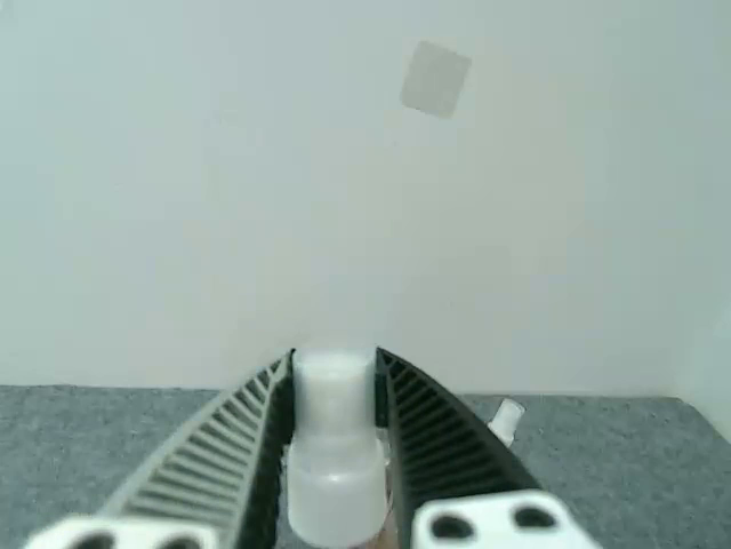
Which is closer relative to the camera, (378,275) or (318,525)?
(318,525)

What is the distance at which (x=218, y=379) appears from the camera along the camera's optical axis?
572mm

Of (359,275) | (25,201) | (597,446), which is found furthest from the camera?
(597,446)

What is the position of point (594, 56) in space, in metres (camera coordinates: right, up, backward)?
(0.228, 0.217, -0.511)

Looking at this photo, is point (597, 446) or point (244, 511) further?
point (597, 446)

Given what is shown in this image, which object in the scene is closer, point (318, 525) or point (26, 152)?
point (318, 525)

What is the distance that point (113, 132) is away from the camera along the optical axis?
0.436 meters

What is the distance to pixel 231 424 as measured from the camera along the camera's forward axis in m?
0.098

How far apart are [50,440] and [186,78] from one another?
0.338 meters

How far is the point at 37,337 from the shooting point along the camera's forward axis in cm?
49.8

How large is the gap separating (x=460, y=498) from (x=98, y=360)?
529mm

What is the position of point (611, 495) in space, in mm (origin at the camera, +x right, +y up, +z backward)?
(269, -236, -560)

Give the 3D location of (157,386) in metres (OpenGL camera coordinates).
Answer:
(-0.221, -0.117, -0.555)

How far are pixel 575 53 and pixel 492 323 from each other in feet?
1.017

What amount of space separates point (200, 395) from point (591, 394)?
0.542 metres

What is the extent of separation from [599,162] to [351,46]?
0.304 meters

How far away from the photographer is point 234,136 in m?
0.462

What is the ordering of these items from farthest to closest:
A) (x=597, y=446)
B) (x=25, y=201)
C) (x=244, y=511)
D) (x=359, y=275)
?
(x=597, y=446), (x=359, y=275), (x=25, y=201), (x=244, y=511)

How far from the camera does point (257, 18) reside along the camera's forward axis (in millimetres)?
425

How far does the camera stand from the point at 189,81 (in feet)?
1.419

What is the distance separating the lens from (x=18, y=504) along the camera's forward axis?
15.59 inches

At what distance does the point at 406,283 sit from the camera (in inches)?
22.83
